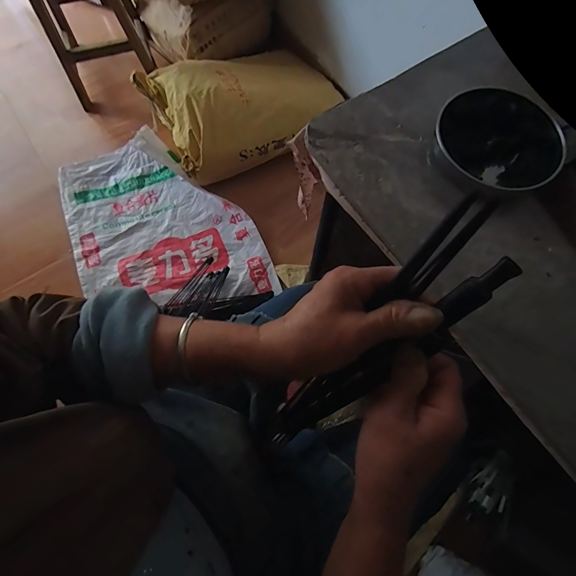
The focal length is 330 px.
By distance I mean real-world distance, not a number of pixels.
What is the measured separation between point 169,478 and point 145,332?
10.9cm

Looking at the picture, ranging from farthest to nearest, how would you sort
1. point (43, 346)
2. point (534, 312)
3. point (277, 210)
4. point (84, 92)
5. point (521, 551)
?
point (84, 92) → point (277, 210) → point (521, 551) → point (534, 312) → point (43, 346)

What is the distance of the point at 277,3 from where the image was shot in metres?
1.396

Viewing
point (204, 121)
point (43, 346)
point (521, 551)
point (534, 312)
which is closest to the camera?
point (43, 346)

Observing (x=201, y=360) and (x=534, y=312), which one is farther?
(x=534, y=312)

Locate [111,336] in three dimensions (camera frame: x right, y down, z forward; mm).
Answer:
(-126, 35, 236)

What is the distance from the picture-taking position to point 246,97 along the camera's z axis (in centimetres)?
119.6

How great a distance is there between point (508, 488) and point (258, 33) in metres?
1.924

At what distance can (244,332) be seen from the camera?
23.7 cm

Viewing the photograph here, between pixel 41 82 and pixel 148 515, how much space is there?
1.945m

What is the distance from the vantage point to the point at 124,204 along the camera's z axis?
51.04 inches

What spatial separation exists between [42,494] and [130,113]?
164.0cm

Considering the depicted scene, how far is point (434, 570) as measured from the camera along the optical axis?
888mm

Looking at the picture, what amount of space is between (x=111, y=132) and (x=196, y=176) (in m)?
0.531

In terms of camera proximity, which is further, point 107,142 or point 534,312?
point 107,142

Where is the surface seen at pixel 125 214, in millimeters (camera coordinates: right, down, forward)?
(-620, -278, 1275)

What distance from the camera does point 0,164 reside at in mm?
1447

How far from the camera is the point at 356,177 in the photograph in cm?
38.7

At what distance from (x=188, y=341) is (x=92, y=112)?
1.696m

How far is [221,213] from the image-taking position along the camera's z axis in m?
1.270

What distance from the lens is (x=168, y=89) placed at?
118.2 cm

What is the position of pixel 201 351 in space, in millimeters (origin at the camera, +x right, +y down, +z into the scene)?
(-63, 46, 236)

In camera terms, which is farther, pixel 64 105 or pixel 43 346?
pixel 64 105
